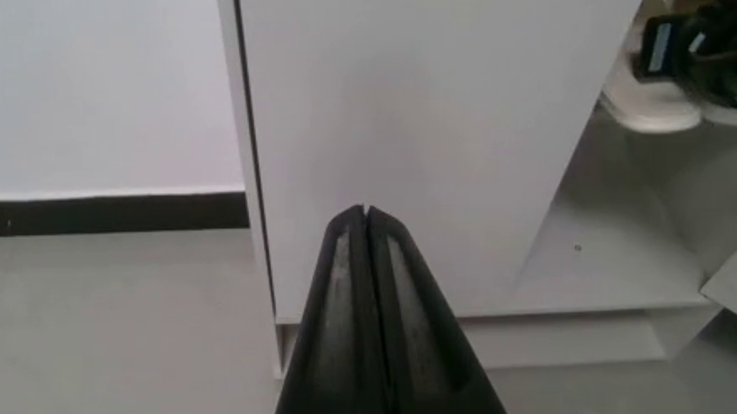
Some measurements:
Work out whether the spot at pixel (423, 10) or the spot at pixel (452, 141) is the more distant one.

the spot at pixel (452, 141)

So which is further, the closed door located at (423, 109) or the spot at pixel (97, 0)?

the spot at pixel (97, 0)

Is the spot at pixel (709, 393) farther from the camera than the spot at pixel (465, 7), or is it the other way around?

the spot at pixel (709, 393)

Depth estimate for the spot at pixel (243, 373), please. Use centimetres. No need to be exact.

60 centimeters

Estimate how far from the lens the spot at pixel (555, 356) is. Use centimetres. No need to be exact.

65 centimeters

